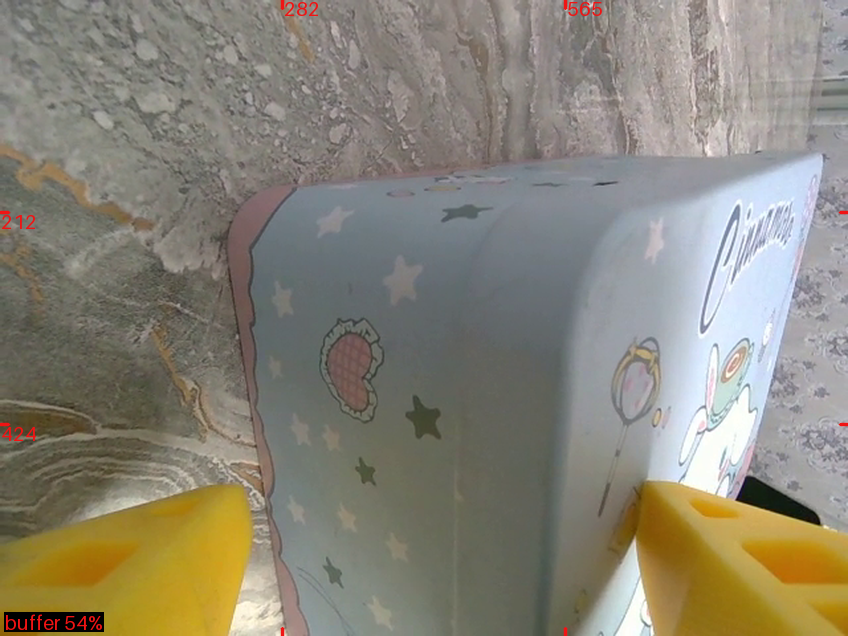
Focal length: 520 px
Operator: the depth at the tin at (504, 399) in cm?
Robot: The depth is 5.9 centimetres.
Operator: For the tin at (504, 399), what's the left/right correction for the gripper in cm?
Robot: Probably 0.7 centimetres right.
